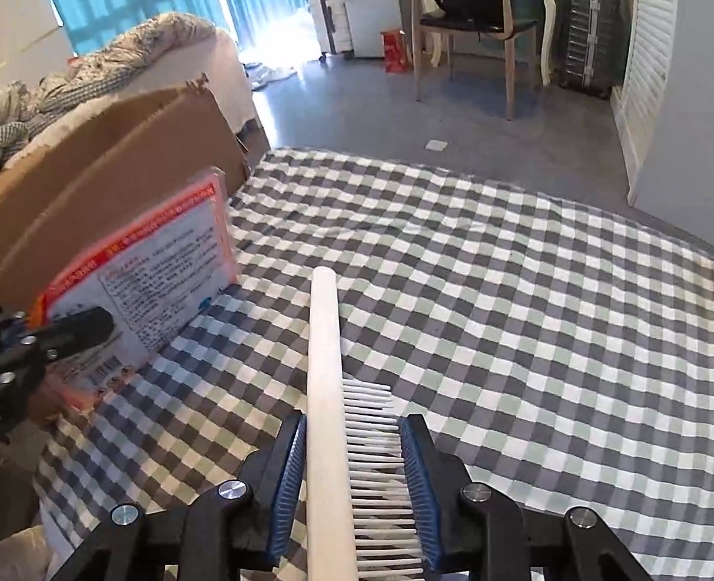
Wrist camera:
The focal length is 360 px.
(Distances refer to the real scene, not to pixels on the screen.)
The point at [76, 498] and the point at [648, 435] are 12.6 in apart.
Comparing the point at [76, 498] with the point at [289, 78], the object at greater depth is the point at [289, 78].
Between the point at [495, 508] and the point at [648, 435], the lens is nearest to the point at [495, 508].
